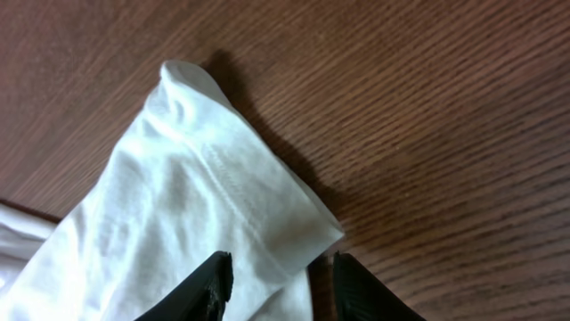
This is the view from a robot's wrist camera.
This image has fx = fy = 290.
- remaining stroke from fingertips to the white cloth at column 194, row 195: 0.04 meters
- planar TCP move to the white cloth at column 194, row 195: 0.04 meters to the left, then 0.00 meters up
